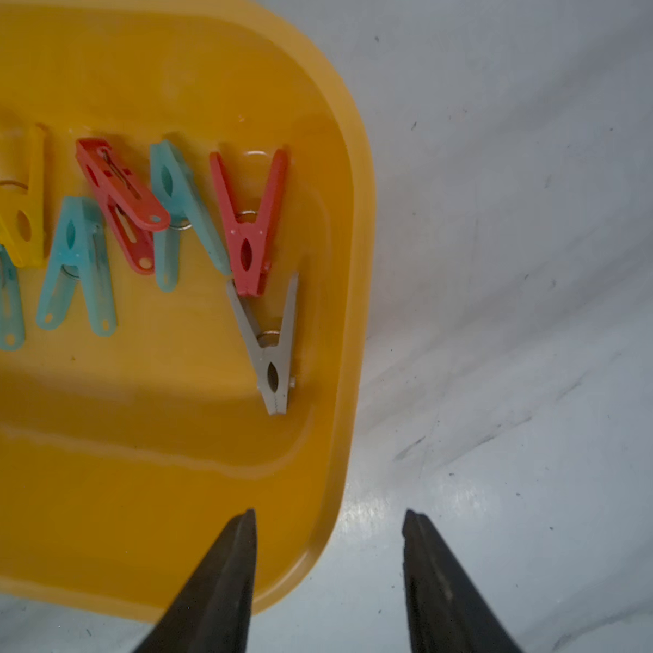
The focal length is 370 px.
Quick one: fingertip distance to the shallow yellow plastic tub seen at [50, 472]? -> 14.1 centimeters in a straight line.
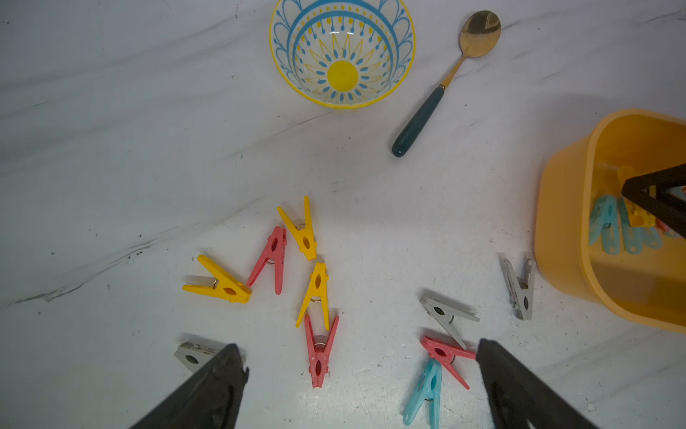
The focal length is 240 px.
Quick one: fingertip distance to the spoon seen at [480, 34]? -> 31.0 centimeters in a straight line.
